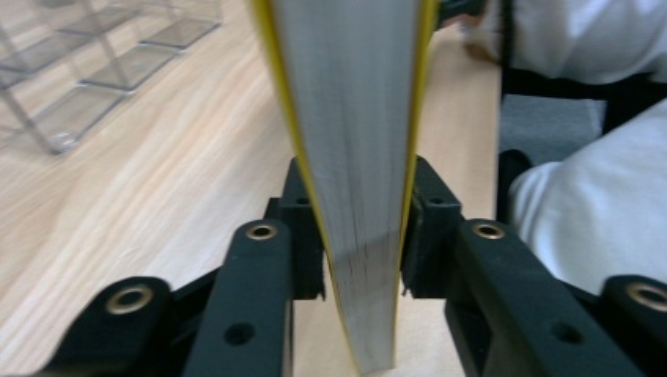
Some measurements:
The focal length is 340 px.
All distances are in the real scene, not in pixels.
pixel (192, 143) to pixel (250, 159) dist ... 1.8 in
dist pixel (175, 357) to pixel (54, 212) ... 7.8 in
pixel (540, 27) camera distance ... 12.2 in
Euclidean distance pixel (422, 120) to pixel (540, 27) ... 6.0 in
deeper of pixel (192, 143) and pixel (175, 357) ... Pixel (192, 143)
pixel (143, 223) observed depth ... 7.8 in
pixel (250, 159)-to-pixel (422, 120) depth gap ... 1.5 in
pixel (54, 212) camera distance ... 7.9 in
